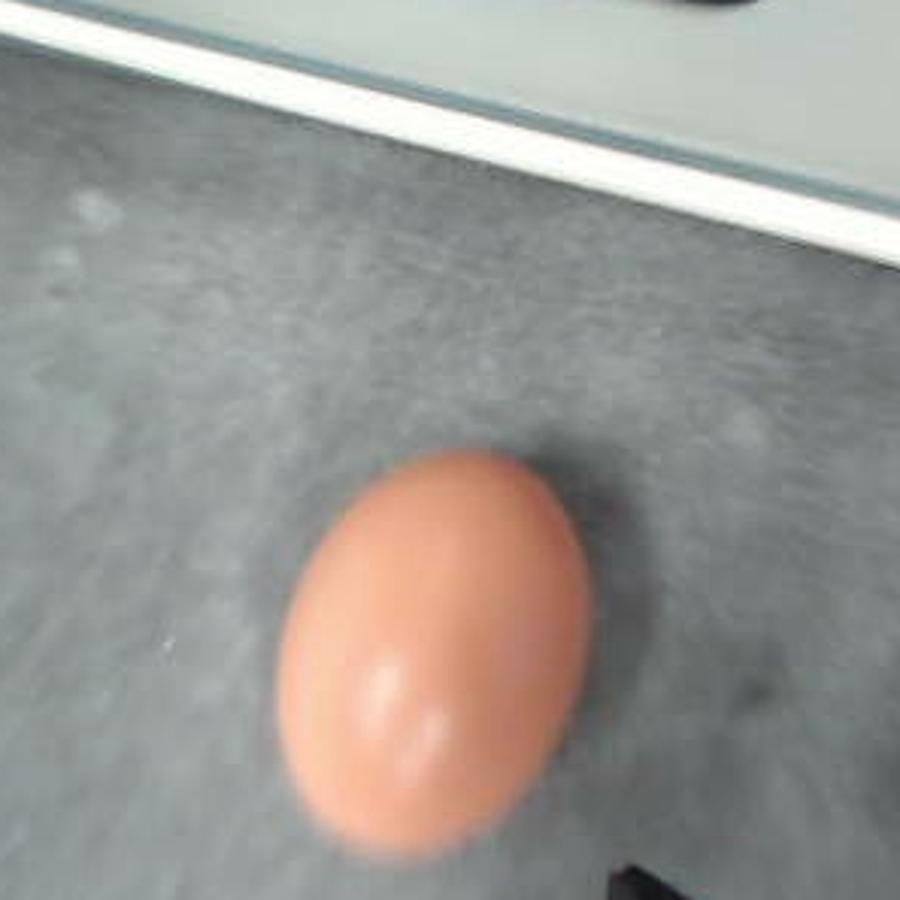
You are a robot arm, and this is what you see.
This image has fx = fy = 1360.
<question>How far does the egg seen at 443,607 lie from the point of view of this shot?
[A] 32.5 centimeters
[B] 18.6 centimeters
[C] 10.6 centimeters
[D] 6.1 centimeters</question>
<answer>B</answer>
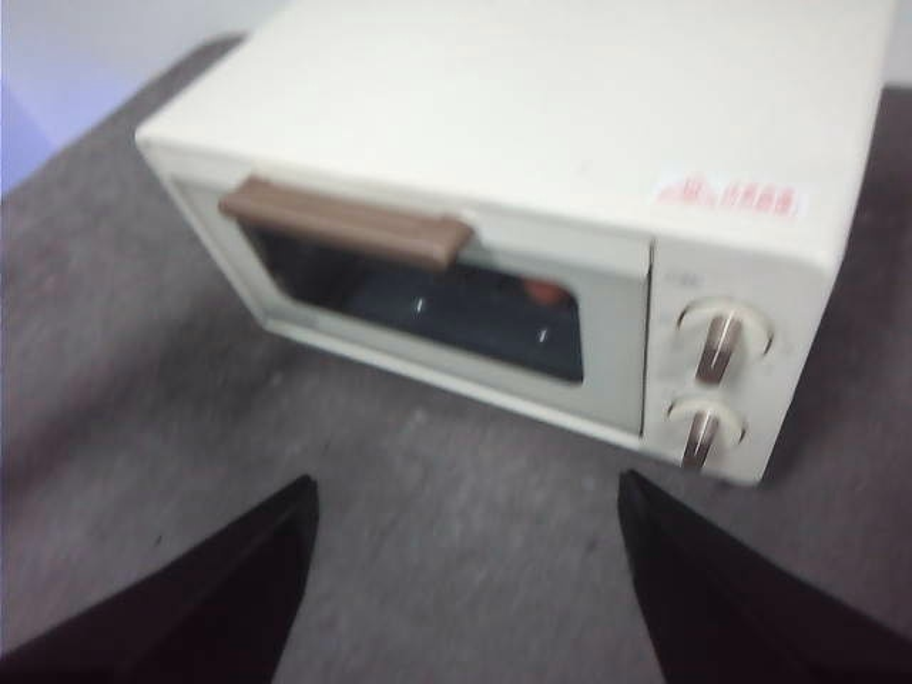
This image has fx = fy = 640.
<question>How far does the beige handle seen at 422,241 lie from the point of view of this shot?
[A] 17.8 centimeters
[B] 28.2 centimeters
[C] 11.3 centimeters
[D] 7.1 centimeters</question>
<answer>B</answer>
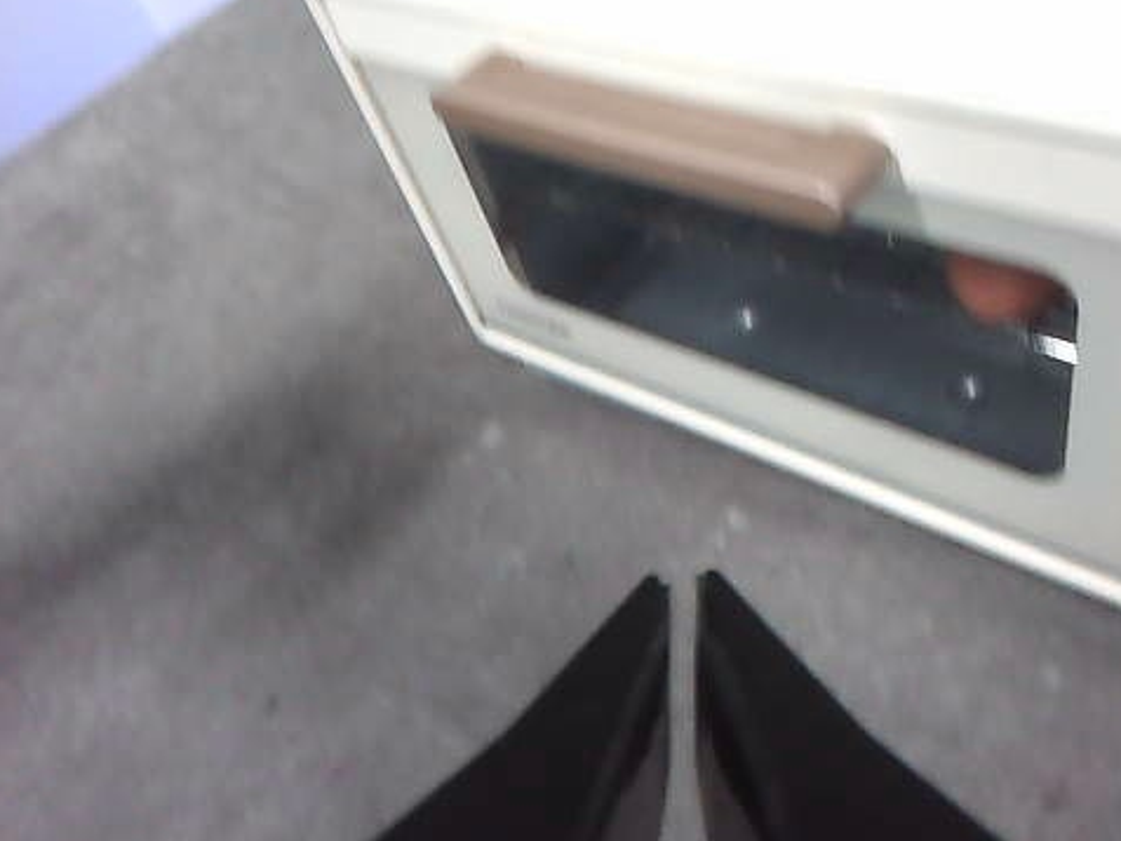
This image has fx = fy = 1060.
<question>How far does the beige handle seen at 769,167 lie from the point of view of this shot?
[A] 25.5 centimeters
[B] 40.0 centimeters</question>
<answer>A</answer>
